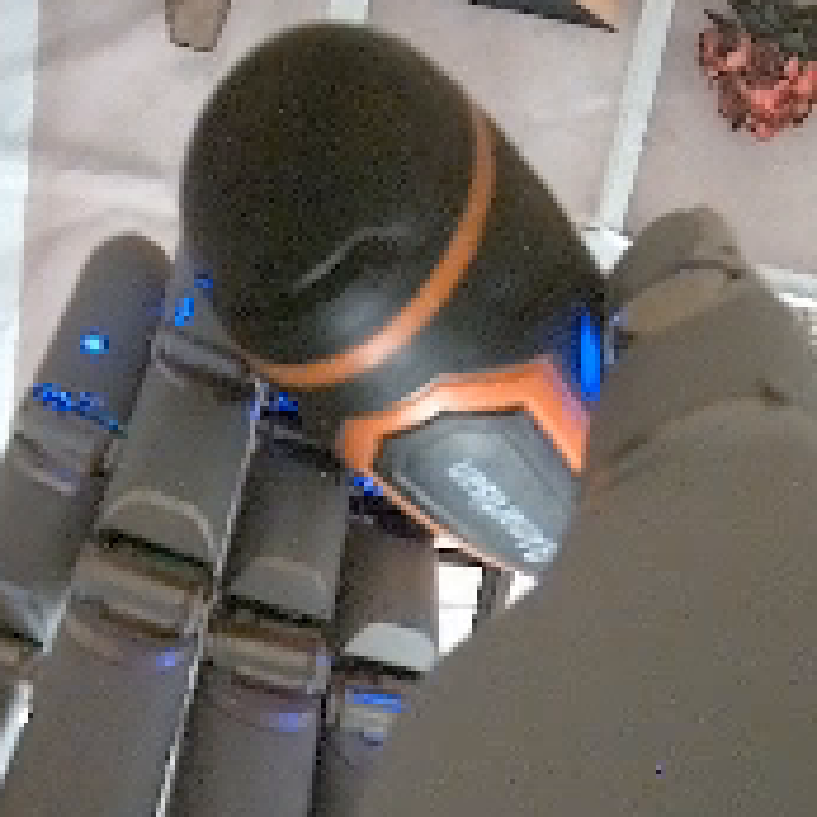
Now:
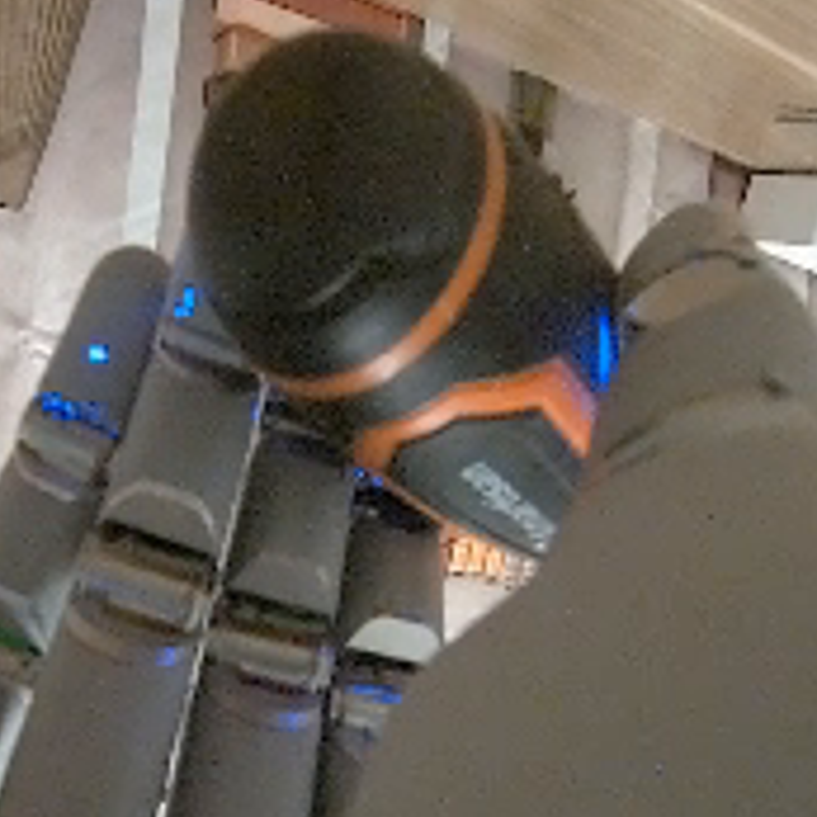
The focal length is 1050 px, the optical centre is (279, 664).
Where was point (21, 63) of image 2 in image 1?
out of view
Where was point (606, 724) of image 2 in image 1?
on the gripper
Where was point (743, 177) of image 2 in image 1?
out of view
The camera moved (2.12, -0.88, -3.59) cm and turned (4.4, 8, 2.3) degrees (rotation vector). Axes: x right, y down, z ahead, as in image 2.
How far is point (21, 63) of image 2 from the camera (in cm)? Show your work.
In image 1: out of view, so can't triangulate
Depth by eye ≈ 50.0 cm
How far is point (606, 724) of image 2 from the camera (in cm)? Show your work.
In image 1: it moves with the camera, so can't triangulate
Depth by eye ≈ 6.1 cm
